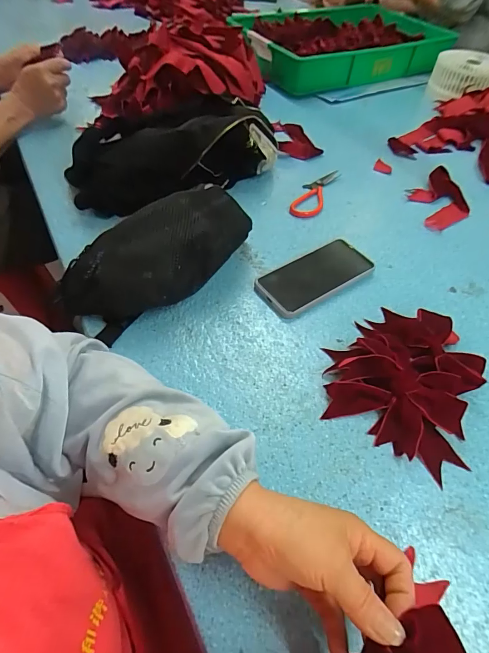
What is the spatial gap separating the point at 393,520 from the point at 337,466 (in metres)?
0.07

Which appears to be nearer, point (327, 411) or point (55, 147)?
point (327, 411)

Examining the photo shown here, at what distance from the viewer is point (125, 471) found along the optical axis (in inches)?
10.56

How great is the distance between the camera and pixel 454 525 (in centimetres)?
32.1

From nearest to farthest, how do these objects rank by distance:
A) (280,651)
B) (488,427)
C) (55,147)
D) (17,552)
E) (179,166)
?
(17,552), (280,651), (488,427), (179,166), (55,147)

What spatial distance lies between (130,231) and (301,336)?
0.23 meters

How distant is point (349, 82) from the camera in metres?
0.93

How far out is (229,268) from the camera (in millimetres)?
526

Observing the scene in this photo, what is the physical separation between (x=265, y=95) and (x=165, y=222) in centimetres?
63.7

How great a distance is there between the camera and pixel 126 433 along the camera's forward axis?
27.6 cm

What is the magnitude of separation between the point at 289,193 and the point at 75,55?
746 millimetres

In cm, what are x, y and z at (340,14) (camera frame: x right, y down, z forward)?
(29.8, -96.1, 116.5)

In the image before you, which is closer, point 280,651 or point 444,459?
point 280,651

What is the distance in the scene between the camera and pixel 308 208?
24.25 inches

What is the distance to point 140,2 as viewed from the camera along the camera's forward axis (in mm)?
1230

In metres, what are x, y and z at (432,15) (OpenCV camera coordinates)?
(0.516, -0.850, 1.030)

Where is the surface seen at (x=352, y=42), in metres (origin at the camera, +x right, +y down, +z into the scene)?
(0.292, -0.769, 1.018)

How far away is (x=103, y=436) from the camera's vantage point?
28.1 centimetres

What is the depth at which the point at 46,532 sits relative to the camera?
0.23 m

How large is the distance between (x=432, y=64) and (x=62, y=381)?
1163 millimetres

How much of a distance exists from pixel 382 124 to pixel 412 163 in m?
0.15

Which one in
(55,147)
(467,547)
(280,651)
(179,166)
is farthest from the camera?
(55,147)

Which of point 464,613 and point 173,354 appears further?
point 173,354
